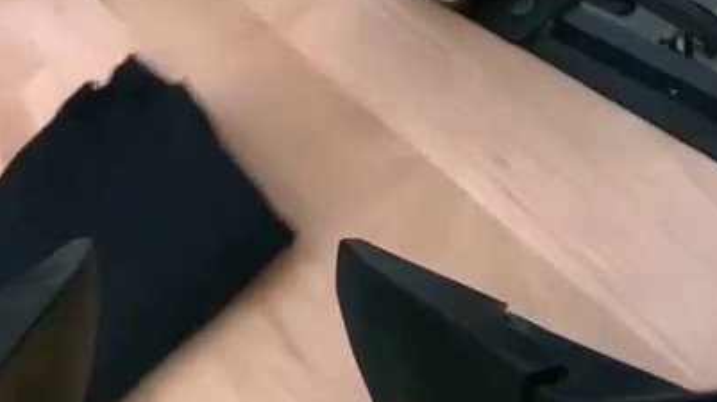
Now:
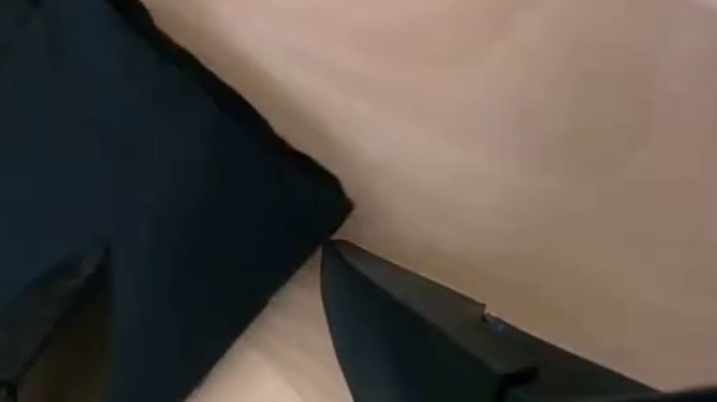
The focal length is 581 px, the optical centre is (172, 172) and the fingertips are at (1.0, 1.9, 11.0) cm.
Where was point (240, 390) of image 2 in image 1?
[191, 377]
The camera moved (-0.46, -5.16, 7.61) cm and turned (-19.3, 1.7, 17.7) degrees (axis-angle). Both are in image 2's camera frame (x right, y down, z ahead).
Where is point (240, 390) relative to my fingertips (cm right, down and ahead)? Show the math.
In image 1: (191, 377)
Lens distortion: small
Without the rotation = (191, 377) rotated by (19.3, -1.7, -17.7) degrees = (202, 164)
Parallax in y = 164 − 390 = -226 px
Pixels from centre = 164 − 172 = -8 px
Depth = (focal length × move down − pixels from centre × move ahead) ÷ parallax = (581 × (-5.16) − (-8) × 7.61) ÷ (-226) = (-2997.96 − (-60.88)) ÷ (-226) = -2937.08 ÷ (-226) = 13.0 cm
Right of the camera = (x − centre x) × depth ÷ focal length = (240 − 172) × 13.0 ÷ 581 = 1.5 cm
Down from the camera = (y − centre y) × depth ÷ focal length = (390 − 172) × 13.0 ÷ 581 = 4.9 cm
Offset = (right, down, depth) − fingertips = (1.5, 4.9, 13.0) − (1.0, 1.9, 11.0) = (0.5, 3.0, 2.0) cm
Between the fingers? no
